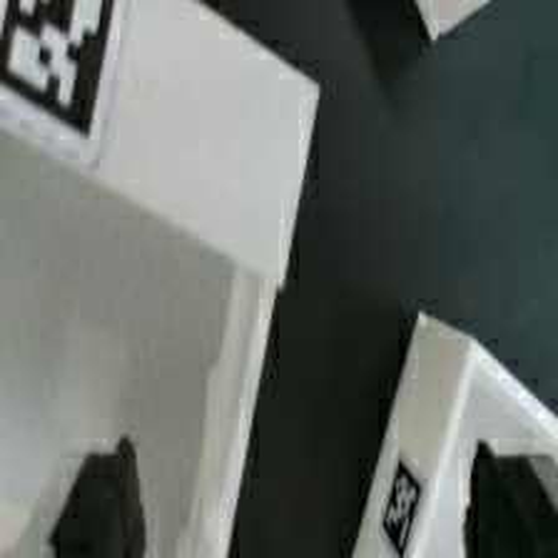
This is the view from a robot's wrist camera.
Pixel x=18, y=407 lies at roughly 17.5cm from the camera.
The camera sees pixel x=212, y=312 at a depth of 18.7cm.
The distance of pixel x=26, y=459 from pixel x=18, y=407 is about 1.4cm.
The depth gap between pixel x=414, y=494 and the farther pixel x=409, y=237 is 2.9cm.
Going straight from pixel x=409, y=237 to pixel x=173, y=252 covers 11.9cm.
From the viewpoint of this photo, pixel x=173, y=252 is 18.3cm away.
